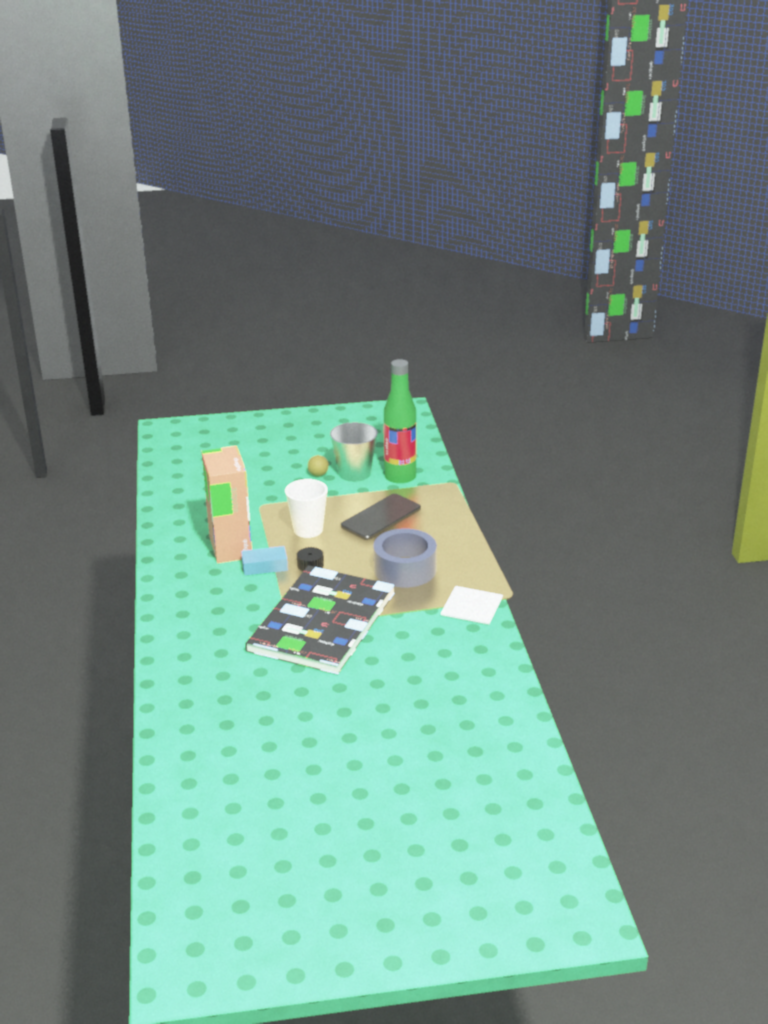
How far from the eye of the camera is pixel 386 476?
2461mm

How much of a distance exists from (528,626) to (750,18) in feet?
8.167

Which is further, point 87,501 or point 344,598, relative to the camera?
point 87,501

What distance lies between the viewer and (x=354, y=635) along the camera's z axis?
2.022 m

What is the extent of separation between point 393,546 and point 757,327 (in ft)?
10.352

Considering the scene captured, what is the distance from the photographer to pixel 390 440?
2.411 m

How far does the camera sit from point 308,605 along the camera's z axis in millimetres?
2091

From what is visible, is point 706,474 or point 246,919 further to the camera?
point 706,474

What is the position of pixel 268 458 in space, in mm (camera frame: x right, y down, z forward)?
(-222, -103, 2539)

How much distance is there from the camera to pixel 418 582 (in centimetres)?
216.0

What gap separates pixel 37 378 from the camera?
4.653 m

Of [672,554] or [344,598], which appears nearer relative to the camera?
[344,598]

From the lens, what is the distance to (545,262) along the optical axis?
544.9 cm

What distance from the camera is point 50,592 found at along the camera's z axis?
3.529 m

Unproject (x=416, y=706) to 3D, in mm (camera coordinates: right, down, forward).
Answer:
(47, 280, 1908)

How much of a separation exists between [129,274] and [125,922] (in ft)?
8.272

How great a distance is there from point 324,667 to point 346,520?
1.348 feet

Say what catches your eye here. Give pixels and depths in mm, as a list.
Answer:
- block (264,560): 2190 mm
